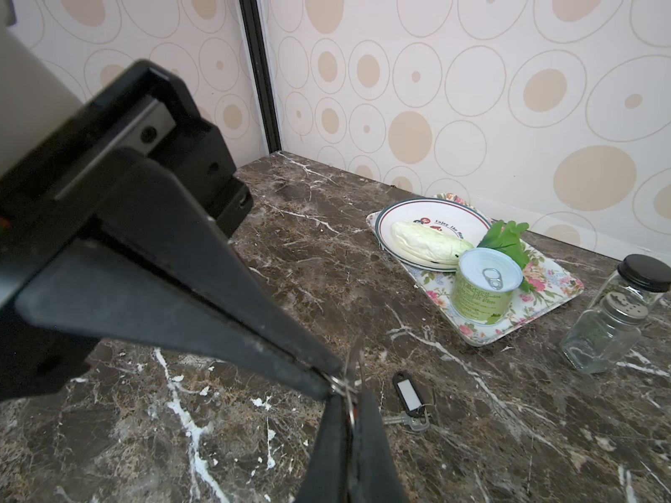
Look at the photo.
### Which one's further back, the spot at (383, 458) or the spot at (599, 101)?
The spot at (599, 101).

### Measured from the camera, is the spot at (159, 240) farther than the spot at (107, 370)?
No.

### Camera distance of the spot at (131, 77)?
3.6 in.

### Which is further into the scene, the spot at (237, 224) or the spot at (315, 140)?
The spot at (315, 140).

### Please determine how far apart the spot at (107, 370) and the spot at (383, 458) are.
16.0 in.

